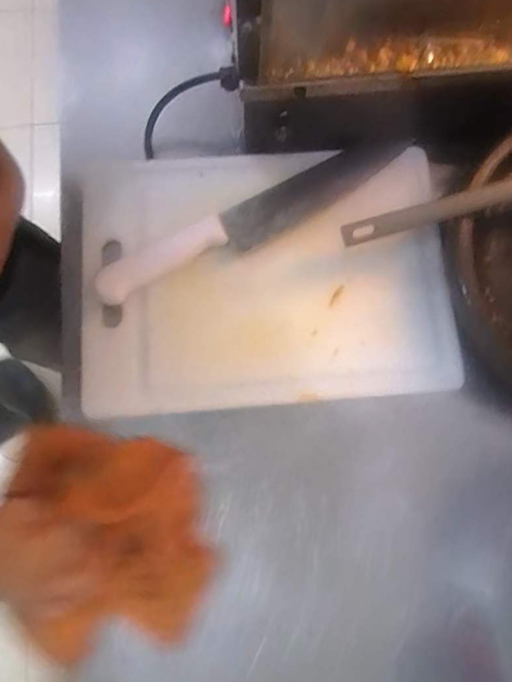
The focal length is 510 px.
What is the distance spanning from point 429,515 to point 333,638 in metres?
0.14

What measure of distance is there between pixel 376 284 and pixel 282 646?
0.32 metres

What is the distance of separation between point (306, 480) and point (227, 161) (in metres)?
0.31

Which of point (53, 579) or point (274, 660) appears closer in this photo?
point (53, 579)

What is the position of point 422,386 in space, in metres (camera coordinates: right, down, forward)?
(0.154, 0.037, 0.482)

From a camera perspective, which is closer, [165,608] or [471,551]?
[165,608]

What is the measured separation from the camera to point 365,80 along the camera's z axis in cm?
39.5

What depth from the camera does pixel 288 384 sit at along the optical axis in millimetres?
480

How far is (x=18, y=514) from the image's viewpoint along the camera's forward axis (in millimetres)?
415

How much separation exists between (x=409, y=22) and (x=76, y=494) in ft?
1.50

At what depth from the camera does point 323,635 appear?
48.9cm

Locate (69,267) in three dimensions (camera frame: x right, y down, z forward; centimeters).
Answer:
(-18.1, -7.5, 48.9)

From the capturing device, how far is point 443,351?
47.7cm

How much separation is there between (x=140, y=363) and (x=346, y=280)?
0.21m

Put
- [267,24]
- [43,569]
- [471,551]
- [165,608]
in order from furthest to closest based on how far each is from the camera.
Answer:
1. [471,551]
2. [165,608]
3. [43,569]
4. [267,24]

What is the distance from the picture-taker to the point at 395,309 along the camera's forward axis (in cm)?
47.8

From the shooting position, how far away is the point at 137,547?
0.44m

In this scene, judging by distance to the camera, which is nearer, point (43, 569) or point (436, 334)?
point (43, 569)

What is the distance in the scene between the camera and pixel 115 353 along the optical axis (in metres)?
0.48

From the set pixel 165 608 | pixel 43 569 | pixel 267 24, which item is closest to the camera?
pixel 267 24

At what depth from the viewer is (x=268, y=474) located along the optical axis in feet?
1.57

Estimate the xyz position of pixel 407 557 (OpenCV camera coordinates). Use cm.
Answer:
(13.9, 19.4, 50.7)

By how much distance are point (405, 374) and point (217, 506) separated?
20.6 cm
